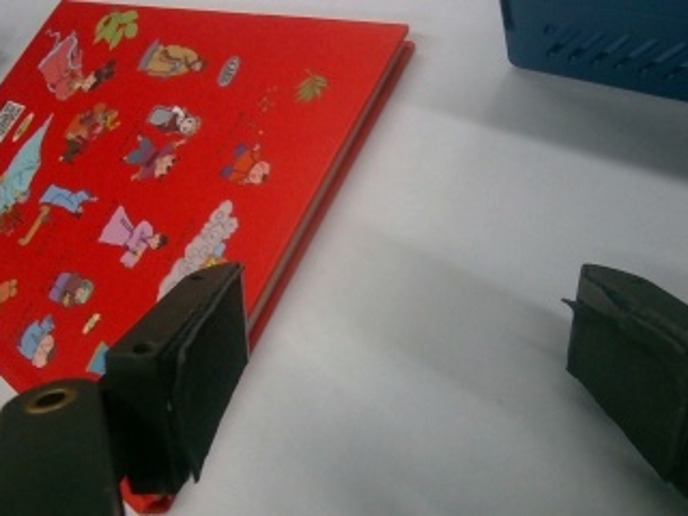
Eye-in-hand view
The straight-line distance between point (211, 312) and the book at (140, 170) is 13.5 centimeters.
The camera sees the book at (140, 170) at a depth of 19.2 centimeters.
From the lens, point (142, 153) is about 19.5 centimeters away.
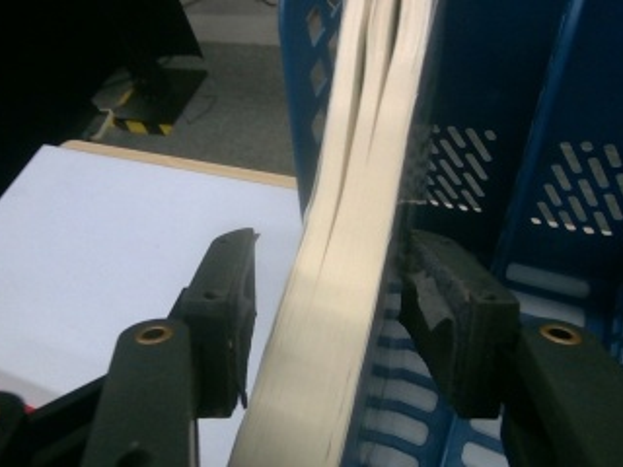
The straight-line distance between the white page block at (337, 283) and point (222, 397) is 3.0 centimeters.
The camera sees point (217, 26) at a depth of 183.6 centimeters.
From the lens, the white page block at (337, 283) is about 8.4 centimeters away.
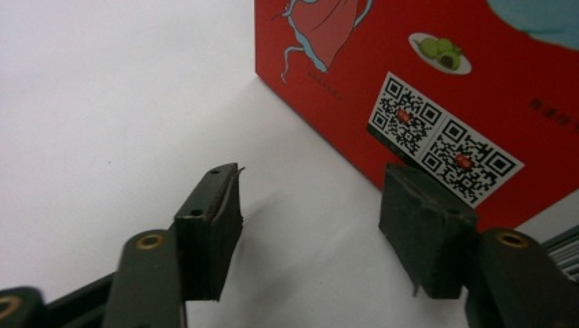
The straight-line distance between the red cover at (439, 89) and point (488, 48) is 1.3 centimeters.
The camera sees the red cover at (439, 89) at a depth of 7.1 centimeters.
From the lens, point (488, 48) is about 6.7 centimeters away.
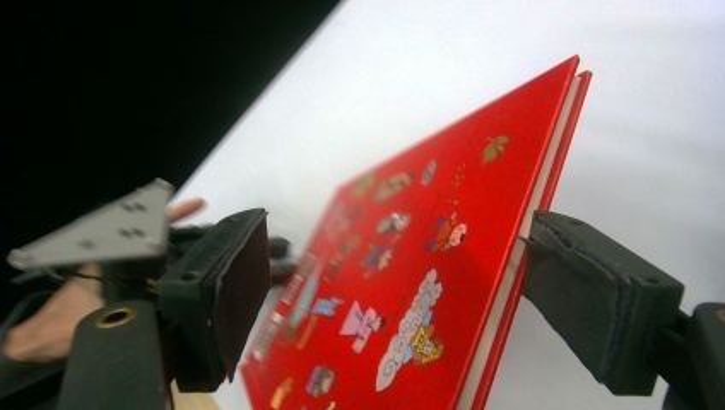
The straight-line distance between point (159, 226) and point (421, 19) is 36.3 centimeters.
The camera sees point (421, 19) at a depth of 43.5 centimeters.
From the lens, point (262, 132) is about 45.7 centimeters away.
